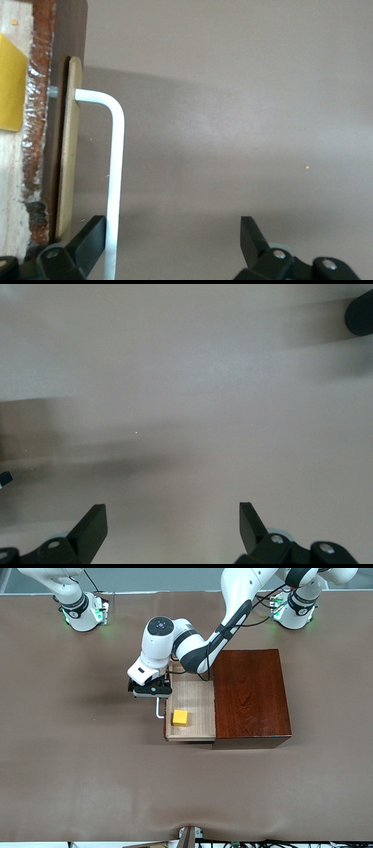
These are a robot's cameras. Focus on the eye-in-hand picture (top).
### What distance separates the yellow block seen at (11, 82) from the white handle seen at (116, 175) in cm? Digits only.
6.9

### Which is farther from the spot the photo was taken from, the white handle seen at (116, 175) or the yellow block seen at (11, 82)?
white handle

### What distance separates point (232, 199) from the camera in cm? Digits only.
34.0

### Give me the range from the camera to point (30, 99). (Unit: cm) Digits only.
10.8

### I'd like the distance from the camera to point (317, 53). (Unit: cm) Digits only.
39.5

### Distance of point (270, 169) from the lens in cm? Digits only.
35.9

